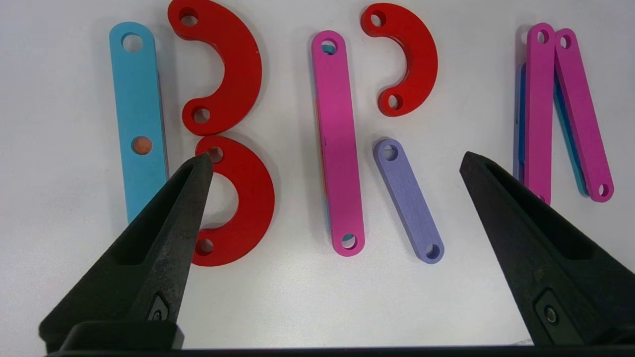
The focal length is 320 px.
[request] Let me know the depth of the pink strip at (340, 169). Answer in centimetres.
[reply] 19.0 cm
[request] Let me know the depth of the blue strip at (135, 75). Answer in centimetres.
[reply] 15.8 cm
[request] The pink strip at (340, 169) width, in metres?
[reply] 0.021 m
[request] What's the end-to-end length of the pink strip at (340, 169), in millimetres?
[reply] 133 mm
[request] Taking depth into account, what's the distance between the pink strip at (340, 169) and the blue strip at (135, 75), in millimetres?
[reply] 118 mm
